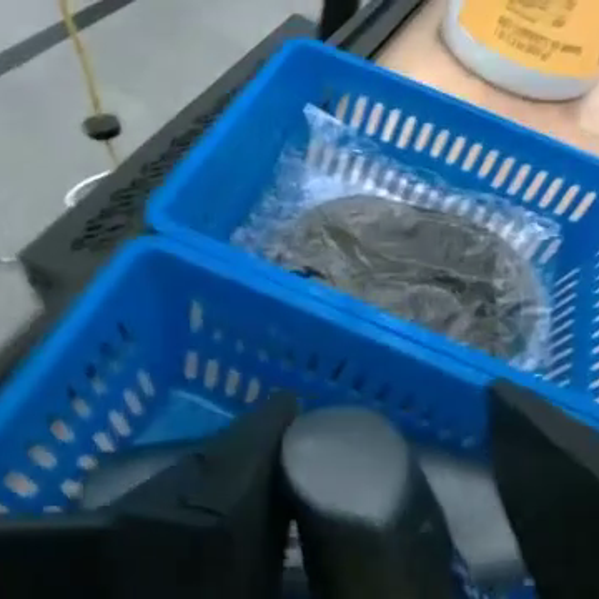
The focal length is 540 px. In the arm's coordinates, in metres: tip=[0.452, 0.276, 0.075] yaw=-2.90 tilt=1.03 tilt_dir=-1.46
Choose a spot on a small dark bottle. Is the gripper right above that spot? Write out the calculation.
Small dark bottle: at (345, 483)
Spot straight below the gripper: (325, 506)
Offset right in the image ~ -0.013 m, after correcting for the viewing angle (in raw pixels, the point is right of the landing spot)
Offset up in the image ~ -0.026 m, after correcting for the viewing angle (in raw pixels, the point is above the landing spot)
Image right, in the arm's axes = (cos(yaw), sin(yaw)) = (cos(-2.90), sin(-2.90)) = (-0.971, -0.239)
Image up, in the arm's axes = (-sin(yaw), cos(yaw)) = (0.239, -0.971)
Move = offset right * image right + offset up * image up = -0.013 * (-0.971, -0.239) + (-0.026) * (0.239, -0.971) = (0.006, 0.028) m
Target = tip + move = (0.452, 0.276) + (0.006, 0.028) = (0.458, 0.304) m
Length of the move = sqrt(0.006**2 + 0.028**2) = 0.029 m
Lined up (within 0.02 m)? 0.029 >= 0.02, so no
